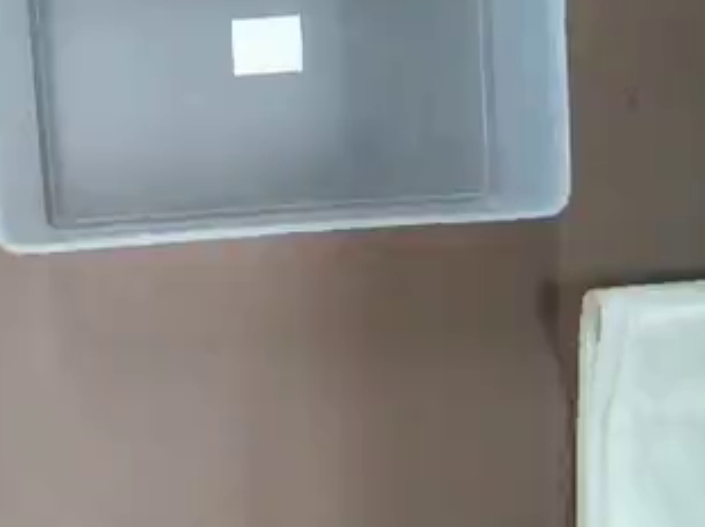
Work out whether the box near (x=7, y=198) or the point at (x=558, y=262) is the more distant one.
The farther one is the point at (x=558, y=262).

